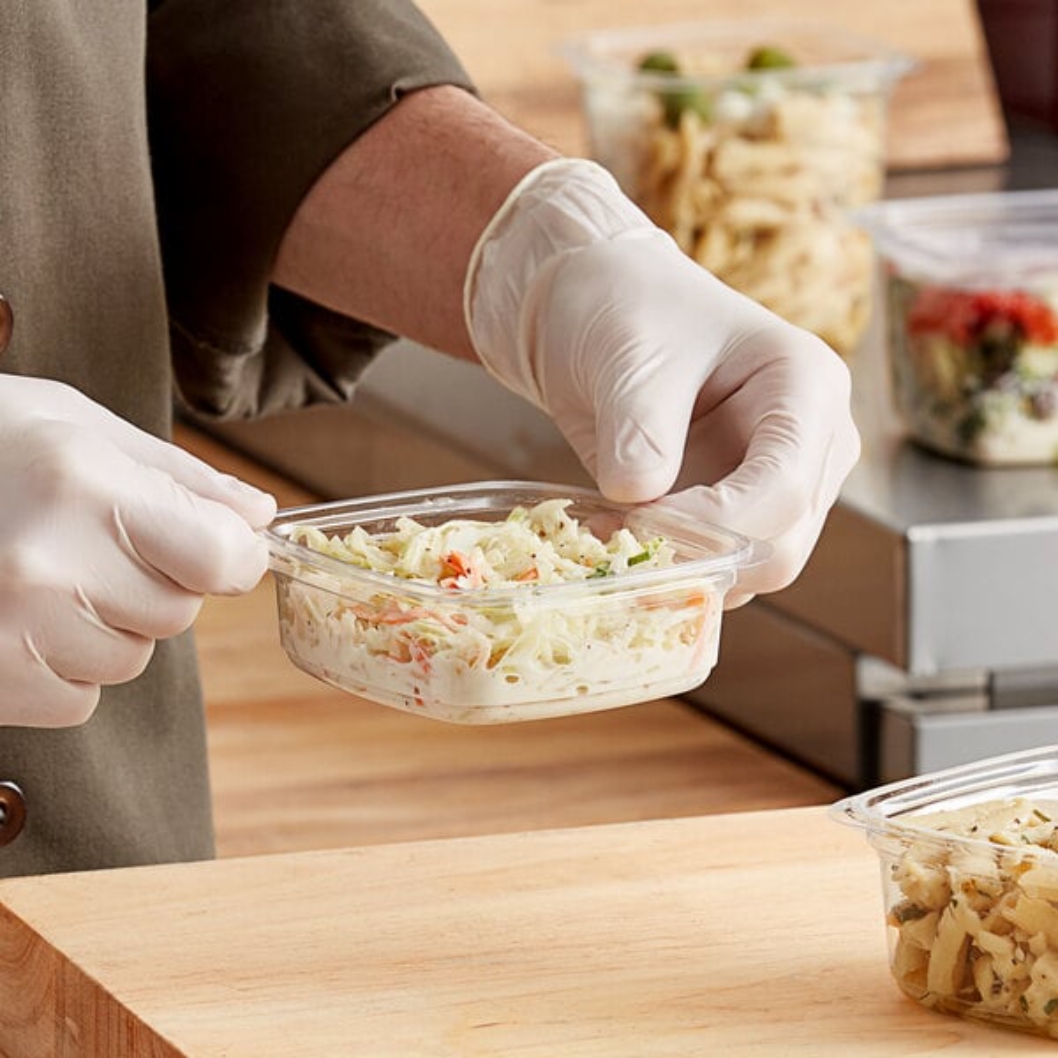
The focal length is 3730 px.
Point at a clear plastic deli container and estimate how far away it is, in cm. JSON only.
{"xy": [503, 598], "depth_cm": 97.5}
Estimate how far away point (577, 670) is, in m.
0.992
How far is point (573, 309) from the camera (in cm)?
112.5
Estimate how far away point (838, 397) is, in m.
1.111
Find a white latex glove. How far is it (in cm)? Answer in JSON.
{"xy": [662, 367], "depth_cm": 110.1}
